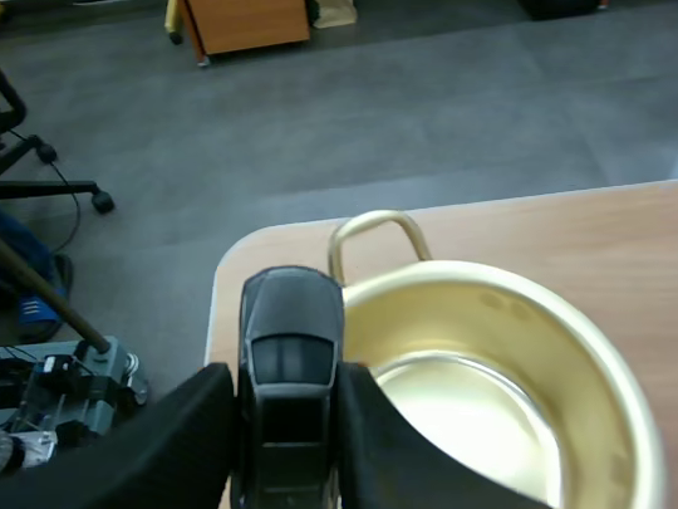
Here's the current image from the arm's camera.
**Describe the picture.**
A dark, car-shaped object is held between black gripper fingers beside a shiny gold-coloured pot on a light wooden table, with a grey floor behind.

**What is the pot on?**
a wooden table

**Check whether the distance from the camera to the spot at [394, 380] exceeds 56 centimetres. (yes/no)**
No.

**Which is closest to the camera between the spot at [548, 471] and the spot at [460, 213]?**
The spot at [548, 471].

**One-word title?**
Cookware

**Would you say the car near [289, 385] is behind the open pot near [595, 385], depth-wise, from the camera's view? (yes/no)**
No.

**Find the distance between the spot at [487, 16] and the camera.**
200.6 centimetres.

